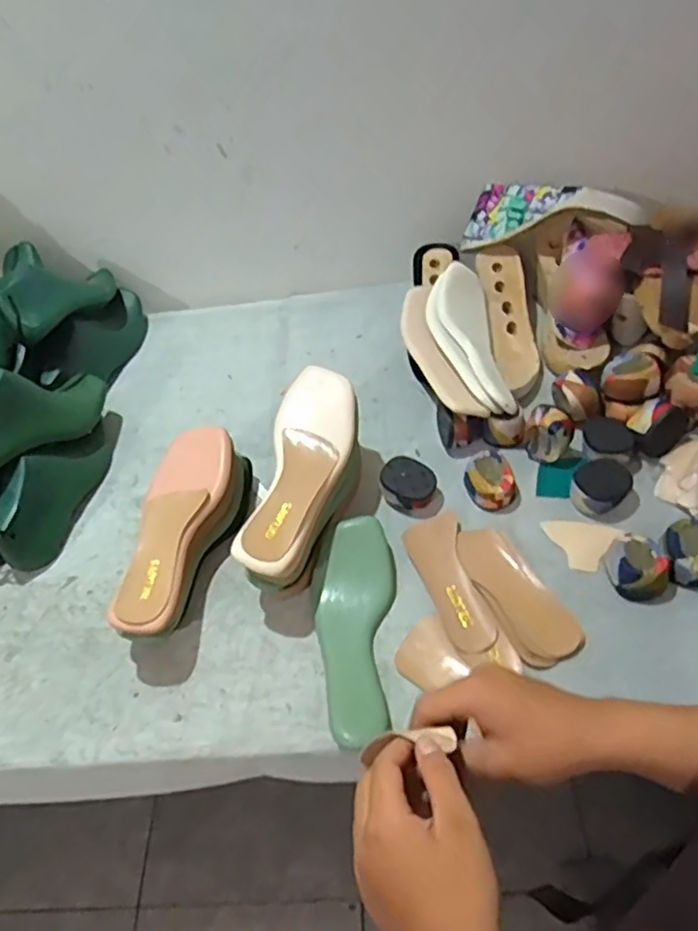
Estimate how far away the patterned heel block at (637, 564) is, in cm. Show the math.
Endpoints: (603, 567), (670, 567)
Physical size ≈ 6.6 cm
Size in the image = 670 − 603 = 67 px
Focal length ≈ 640 px
Depth = focal length × physical size / size in the image = 640 × 6.6 / 67 = 63.0 cm
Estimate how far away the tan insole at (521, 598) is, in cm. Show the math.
Endpoints: (478, 529), (563, 660)
Physical size ≈ 15.6 cm
Size in the image = √((563 − 478)² + (660 − 529)²) = 156 px
Depth = focal length × physical size / size in the image = 640 × 15.6 / 156 = 64.0 cm
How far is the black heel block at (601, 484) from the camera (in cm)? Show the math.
Endpoints: (570, 487), (632, 487)
Physical size ≈ 6.7 cm
Size in the image = 632 − 570 = 62 px
Depth = focal length × physical size / size in the image = 640 × 6.7 / 62 = 69.2 cm
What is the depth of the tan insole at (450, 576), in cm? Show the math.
Endpoints: (426, 520), (476, 653)
Physical size ≈ 14.6 cm
Size in the image = √((476 − 426)² + (653 − 520)²) = 142 px
Depth = focal length × physical size / size in the image = 640 × 14.6 / 142 = 65.8 cm
